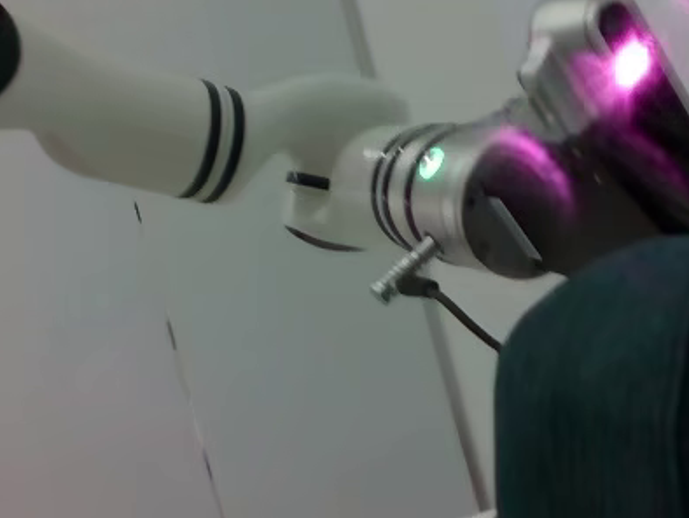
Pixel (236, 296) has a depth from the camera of 1.5m.
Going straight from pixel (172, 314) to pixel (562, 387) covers 1.3m.
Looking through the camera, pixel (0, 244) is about 1.4m away.
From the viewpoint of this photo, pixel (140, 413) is 1.5m away.
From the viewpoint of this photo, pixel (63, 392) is 1.4m away.
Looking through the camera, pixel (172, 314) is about 1.5m away.
